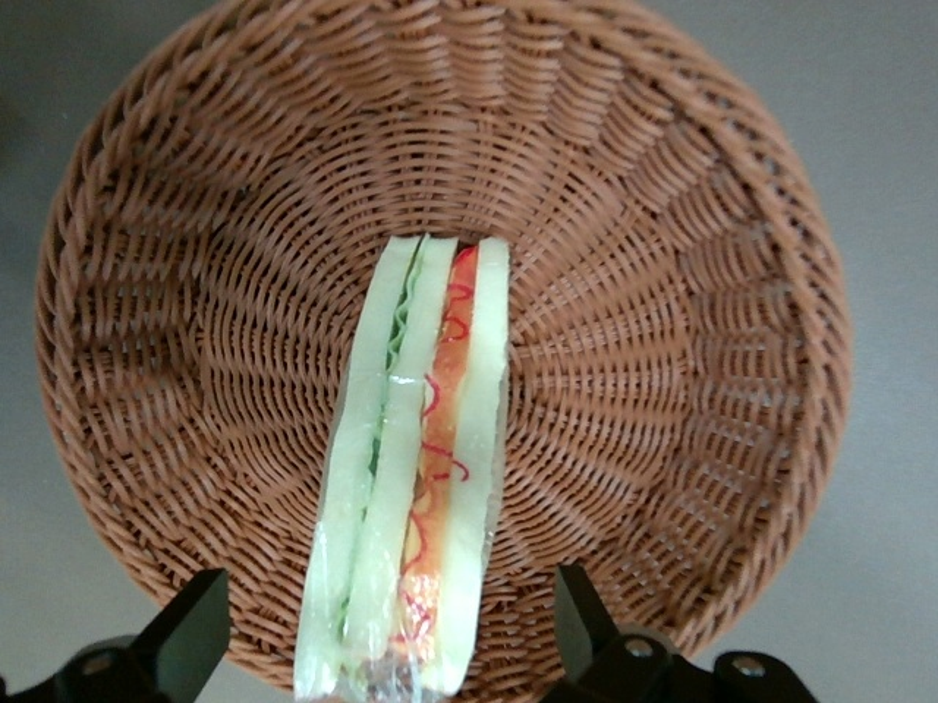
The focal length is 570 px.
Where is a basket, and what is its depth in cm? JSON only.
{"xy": [239, 186], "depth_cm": 22.6}
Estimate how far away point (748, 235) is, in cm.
19.0
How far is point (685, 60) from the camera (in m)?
0.17
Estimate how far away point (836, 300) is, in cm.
18.3
